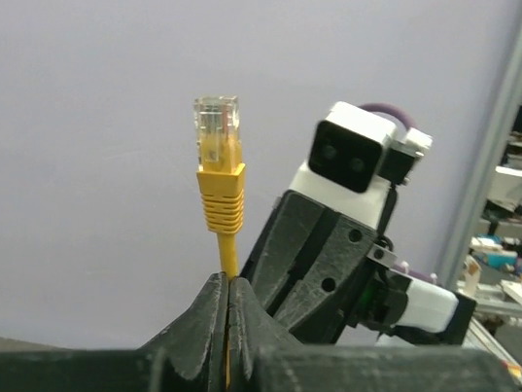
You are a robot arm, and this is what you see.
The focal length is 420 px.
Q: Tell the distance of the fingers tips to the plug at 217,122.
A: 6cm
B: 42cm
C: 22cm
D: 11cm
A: A
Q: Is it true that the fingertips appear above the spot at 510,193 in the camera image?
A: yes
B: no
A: B
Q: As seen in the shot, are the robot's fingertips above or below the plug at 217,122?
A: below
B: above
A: A
